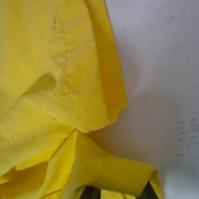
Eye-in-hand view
[request] On which side, left or right, of the fingers is the yellow shorts near column 6, row 68?
[reply] left
[request] How far in front of the end effector tip, along its axis, is the yellow shorts near column 6, row 68? I need it in inches. Number only.
[reply] 2.9
